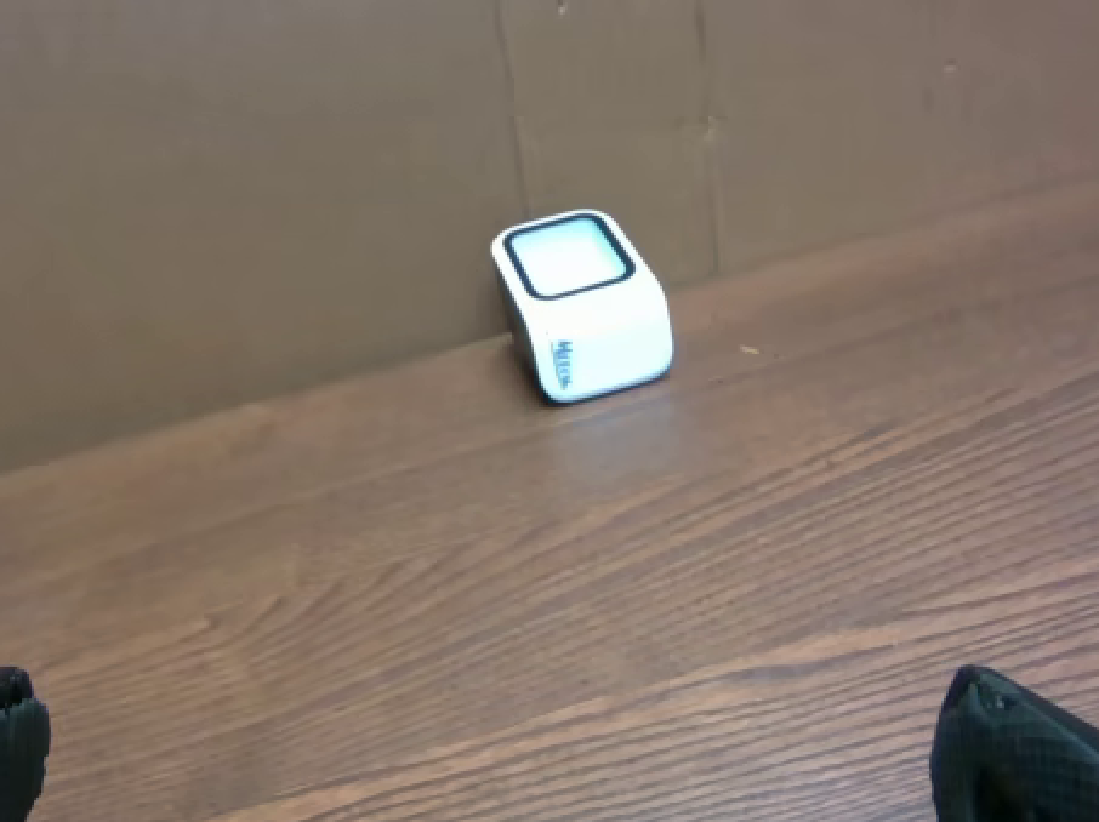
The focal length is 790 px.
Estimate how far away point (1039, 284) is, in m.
0.514
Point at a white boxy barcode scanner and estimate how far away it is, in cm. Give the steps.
Pixel: (585, 292)
Endpoints: (515, 321), (658, 283)
Size in the image = sqrt((658 - 515)**2 + (321 - 283)**2) = 148 px
Actual size ~ 9.2 cm
Depth = focal length * actual size / size in the image = 790 * 9.2 / 148 = 49.1 cm
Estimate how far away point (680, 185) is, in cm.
59.9
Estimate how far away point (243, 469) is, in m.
0.533
